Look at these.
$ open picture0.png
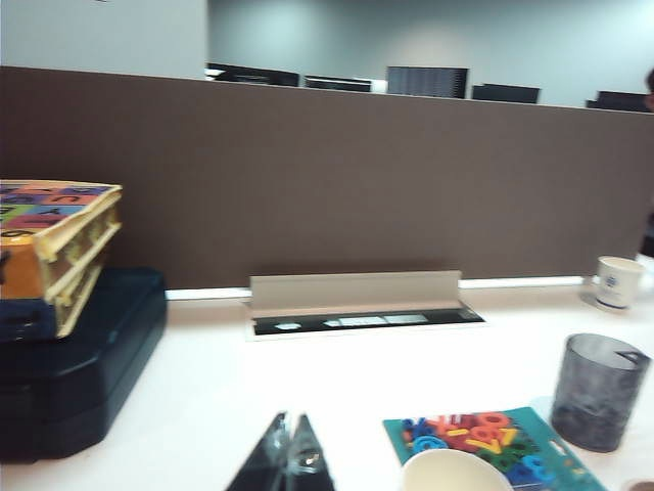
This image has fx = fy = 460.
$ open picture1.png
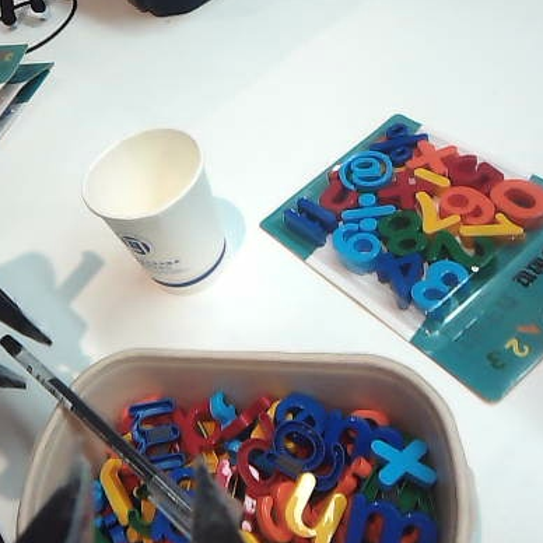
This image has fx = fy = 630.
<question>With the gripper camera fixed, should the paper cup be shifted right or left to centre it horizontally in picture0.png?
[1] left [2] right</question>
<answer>1</answer>
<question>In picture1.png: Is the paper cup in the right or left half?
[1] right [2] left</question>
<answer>2</answer>
